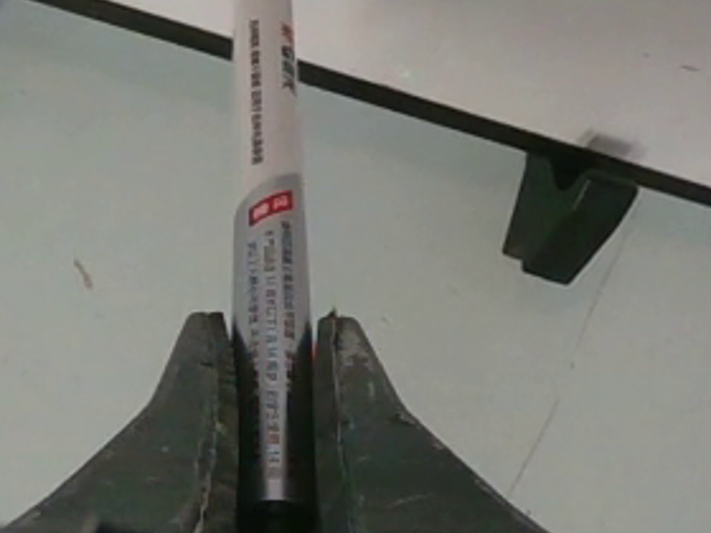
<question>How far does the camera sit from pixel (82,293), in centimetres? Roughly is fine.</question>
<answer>Depth: 24 cm.</answer>
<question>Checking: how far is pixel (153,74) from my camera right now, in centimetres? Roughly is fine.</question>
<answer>24 cm or so.</answer>
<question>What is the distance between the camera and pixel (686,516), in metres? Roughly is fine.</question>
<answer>Close to 0.30 m.</answer>
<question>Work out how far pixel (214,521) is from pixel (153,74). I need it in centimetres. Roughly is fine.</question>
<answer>Looks like 18 cm.</answer>
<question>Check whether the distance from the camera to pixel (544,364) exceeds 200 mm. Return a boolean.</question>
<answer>true</answer>
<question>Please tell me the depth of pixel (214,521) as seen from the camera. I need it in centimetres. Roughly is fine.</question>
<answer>Approximately 8 cm.</answer>
